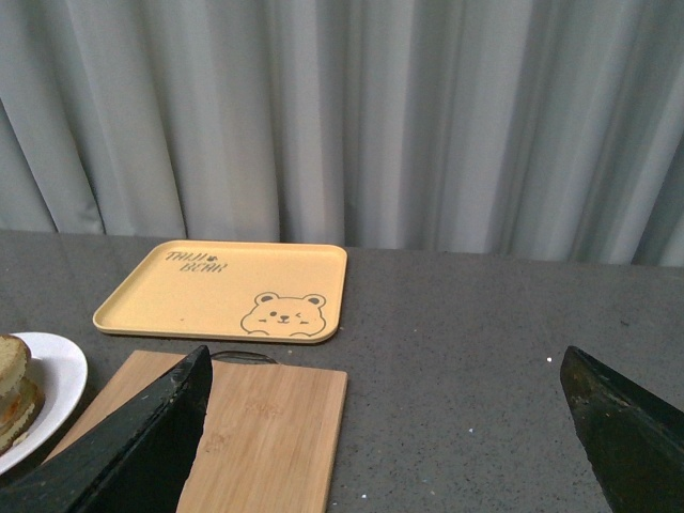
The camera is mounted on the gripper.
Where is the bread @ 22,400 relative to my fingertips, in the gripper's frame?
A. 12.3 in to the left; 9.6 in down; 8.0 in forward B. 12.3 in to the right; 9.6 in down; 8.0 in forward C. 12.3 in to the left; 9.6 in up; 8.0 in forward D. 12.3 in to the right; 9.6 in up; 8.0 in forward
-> A.
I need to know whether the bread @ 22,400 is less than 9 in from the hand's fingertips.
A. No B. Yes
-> A.
